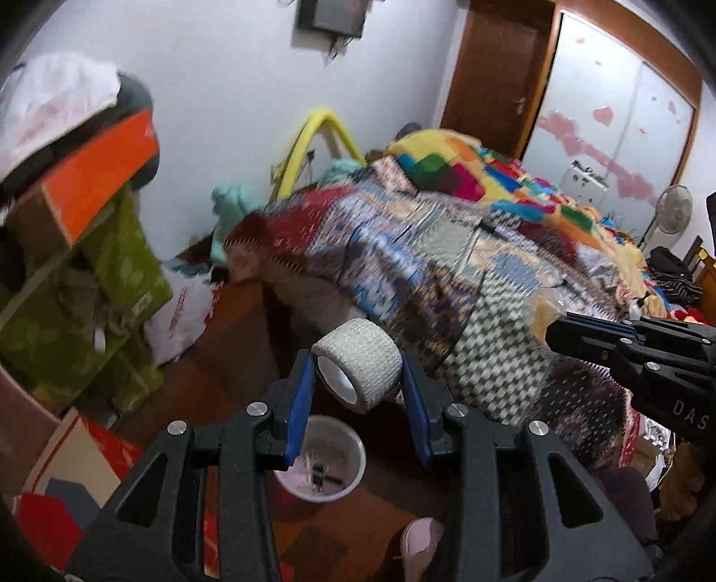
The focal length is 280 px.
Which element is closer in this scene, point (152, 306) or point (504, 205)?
point (152, 306)

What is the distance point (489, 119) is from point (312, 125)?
2205 mm

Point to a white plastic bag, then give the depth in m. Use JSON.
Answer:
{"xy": [184, 308], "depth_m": 0.717}

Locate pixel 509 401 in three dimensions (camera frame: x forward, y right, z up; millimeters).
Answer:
(398, 264, -197)

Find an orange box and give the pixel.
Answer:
(99, 174)

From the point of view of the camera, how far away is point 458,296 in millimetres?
450

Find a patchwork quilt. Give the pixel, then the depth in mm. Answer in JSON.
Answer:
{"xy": [448, 254], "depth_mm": 521}

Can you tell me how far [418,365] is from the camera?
106 mm

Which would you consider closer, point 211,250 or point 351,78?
point 211,250

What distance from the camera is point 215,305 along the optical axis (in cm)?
90.8

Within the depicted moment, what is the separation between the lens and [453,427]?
0.239 ft

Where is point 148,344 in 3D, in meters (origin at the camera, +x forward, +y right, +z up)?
(0.655, -0.652, -0.171)

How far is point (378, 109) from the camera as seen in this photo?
1.640 metres

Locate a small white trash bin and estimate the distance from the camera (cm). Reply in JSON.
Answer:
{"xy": [320, 470], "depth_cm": 57.2}

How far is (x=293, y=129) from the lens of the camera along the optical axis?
1.146 metres

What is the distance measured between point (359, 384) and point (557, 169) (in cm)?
255.0

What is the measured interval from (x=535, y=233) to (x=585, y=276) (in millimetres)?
207

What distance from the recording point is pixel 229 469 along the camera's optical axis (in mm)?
52

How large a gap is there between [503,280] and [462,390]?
22.7cm

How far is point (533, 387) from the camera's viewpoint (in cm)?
39.7

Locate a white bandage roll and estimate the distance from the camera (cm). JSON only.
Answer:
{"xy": [358, 370], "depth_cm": 10.0}

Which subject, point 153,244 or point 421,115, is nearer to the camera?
point 153,244
